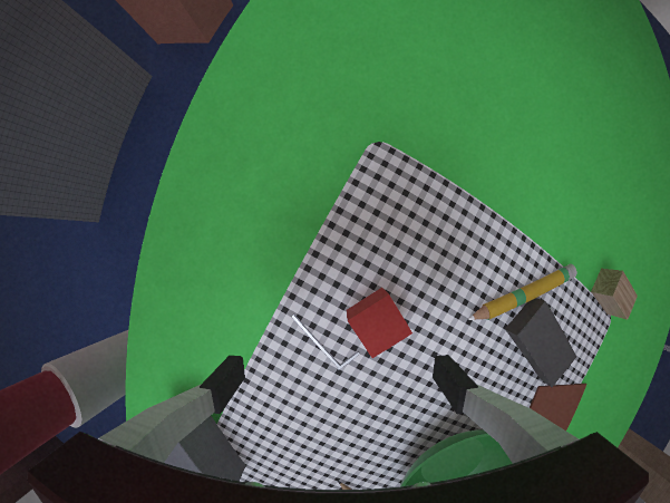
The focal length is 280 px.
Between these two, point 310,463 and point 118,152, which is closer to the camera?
point 310,463

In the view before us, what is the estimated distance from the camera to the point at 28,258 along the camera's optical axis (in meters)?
1.125

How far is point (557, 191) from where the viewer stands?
0.653ft

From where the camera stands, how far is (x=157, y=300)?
0.686 ft

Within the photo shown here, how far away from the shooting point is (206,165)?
20.6 cm

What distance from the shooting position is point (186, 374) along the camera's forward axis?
210mm

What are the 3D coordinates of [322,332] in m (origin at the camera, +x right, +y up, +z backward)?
(-0.009, -0.060, -0.204)

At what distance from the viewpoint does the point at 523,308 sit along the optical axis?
198 millimetres

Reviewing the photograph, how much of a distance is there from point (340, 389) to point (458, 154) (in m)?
0.208

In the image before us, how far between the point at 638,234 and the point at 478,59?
0.903 ft

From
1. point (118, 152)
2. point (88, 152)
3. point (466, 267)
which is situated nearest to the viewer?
point (466, 267)

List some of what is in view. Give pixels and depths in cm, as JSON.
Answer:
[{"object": "block", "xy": [542, 340], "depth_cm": 17.9}, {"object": "marker", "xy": [525, 293], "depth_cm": 18.7}, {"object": "tile", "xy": [557, 403], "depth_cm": 19.8}, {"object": "cube", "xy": [378, 322], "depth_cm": 17.2}, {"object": "hex key", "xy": [322, 348], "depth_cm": 20.1}]

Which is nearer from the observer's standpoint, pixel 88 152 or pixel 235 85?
pixel 235 85

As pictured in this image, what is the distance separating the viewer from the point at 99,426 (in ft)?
3.726

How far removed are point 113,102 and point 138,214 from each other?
0.578 metres

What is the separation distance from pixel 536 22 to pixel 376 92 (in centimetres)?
25.0

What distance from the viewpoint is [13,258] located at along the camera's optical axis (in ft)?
3.714

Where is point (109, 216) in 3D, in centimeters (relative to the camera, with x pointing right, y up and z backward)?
(-112.9, 18.0, -109.9)
